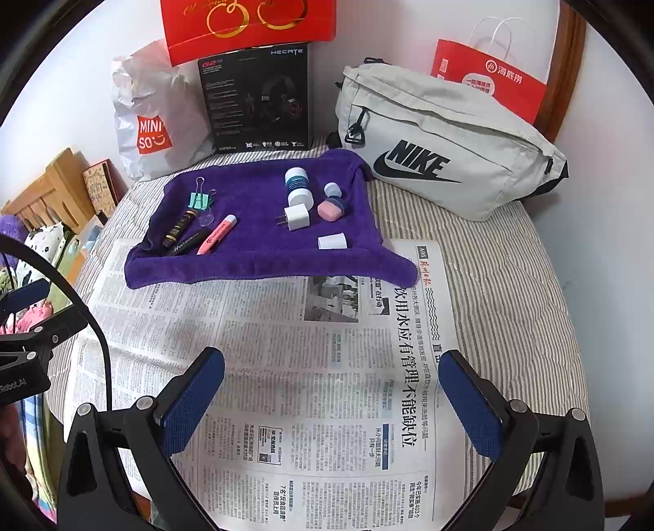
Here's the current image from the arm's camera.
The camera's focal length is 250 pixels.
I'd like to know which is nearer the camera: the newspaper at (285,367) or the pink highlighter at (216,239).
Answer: The newspaper
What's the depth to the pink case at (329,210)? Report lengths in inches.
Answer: Approximately 13.5 in
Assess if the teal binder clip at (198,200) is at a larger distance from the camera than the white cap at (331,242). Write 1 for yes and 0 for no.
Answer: 1
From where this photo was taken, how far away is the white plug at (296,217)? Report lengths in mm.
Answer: Approximately 324 mm
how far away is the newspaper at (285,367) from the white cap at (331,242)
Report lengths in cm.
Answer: Approximately 15.1 cm
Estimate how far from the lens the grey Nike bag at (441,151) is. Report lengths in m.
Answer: Approximately 0.315 m
